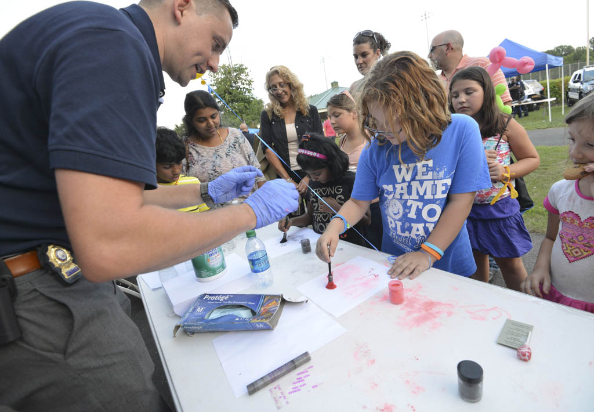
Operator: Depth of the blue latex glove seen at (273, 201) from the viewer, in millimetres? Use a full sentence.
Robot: Along the camera's viewing axis, the blue latex glove seen at (273, 201) is 796 millimetres out.
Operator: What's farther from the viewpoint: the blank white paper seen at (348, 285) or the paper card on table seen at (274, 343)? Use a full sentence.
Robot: Between the blank white paper seen at (348, 285) and the paper card on table seen at (274, 343), the object deeper in the scene is the blank white paper.
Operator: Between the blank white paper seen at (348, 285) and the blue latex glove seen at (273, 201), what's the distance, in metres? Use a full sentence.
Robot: The actual distance between the blank white paper seen at (348, 285) and the blue latex glove seen at (273, 201) is close to 0.307 metres.
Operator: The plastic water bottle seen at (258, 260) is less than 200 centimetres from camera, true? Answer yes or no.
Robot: yes
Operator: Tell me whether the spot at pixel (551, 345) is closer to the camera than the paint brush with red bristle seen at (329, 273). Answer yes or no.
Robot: yes
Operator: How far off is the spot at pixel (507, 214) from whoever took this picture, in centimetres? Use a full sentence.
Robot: The z-distance from the camera to the spot at pixel (507, 214) is 123.9 centimetres.
